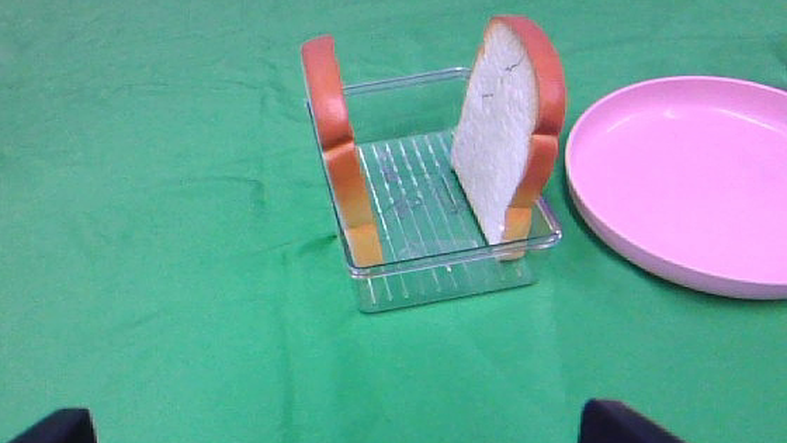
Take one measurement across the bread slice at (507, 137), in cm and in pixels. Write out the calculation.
Physical span ≈ 13.9 cm
Opposite edges: (483, 231), (537, 26)
Apparent span = √((537 - 483)² + (231 - 26)²) = 212 px
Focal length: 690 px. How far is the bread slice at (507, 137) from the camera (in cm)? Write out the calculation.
Depth = focal length × physical span / apparent span = 690 × 13.9 / 212 = 45.2 cm
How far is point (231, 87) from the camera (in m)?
0.631
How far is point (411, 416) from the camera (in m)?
0.400
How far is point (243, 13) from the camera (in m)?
0.720
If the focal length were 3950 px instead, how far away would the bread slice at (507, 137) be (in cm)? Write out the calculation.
Depth = focal length × physical span / apparent span = 3950 × 13.9 / 212 = 259.0 cm
